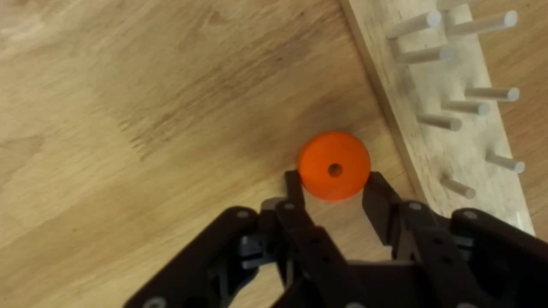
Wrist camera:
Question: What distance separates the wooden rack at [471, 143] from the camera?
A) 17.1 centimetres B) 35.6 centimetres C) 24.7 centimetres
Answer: A

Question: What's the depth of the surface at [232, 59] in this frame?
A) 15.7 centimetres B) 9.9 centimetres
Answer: A

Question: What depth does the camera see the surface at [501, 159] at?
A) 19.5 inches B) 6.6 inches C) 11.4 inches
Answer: B

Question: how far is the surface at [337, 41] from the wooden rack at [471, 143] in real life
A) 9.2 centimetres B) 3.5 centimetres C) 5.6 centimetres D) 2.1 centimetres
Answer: A

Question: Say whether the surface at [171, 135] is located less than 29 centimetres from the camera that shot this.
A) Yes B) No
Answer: A

